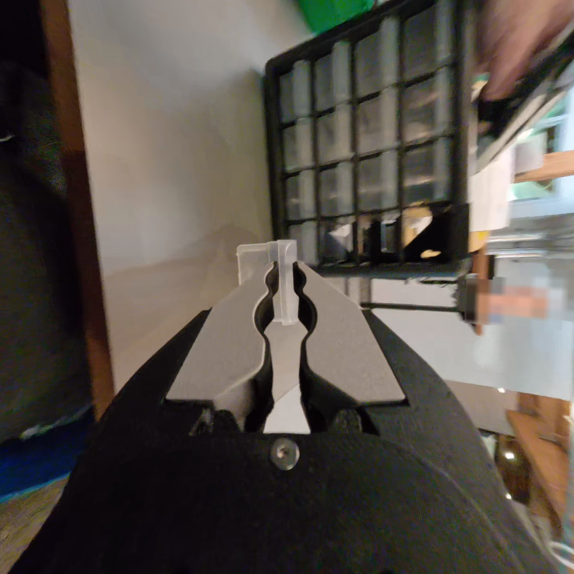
Input: From pixel [4, 248], how far is pixel [329, 372] (centimeters)? Use a full sentence.
Output: The segment joining pixel [4, 248] and pixel [329, 372] has a length of 18.0 cm.
Input: From pixel [31, 455], how far is pixel [13, 382] (centimeters)? Use a full sentence.
Output: The segment joining pixel [31, 455] and pixel [13, 382] has a length of 52.8 cm.
Input: From pixel [360, 65], how far is pixel [1, 401] (centimeters)? Use a full sentence.
Output: The segment joining pixel [360, 65] and pixel [1, 401] has a length of 40.6 cm.
Input: Given 5 cm, is pixel [329, 372] nearer the camera than that?
Output: No
Input: Depth to pixel [4, 248], please. Answer in centimeters. Use a full sentence.
Output: Judging by eye, pixel [4, 248] is 12.9 cm from the camera.
Input: What's the camera's distance to pixel [360, 65] (centimeters)? Use a full sentence.
Output: Seen from the camera, pixel [360, 65] lies at a depth of 25.4 cm.
Input: How much deeper does pixel [31, 455] sit in the image than pixel [13, 382] (centimeters)? Use a full sentence.
Output: How much farther pixel [31, 455] is than pixel [13, 382] from the camera: 31.8 cm.
